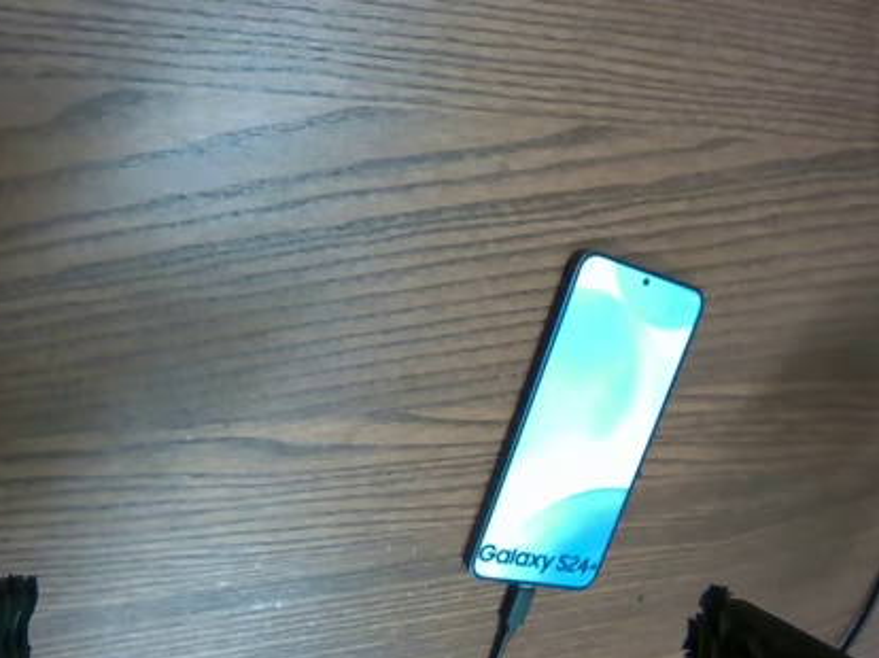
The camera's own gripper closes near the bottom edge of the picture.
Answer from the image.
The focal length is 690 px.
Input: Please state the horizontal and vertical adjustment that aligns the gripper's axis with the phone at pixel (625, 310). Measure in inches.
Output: 4.4 in to the right; 1.3 in down
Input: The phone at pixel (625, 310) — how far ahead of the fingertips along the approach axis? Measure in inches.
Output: 8.7 in
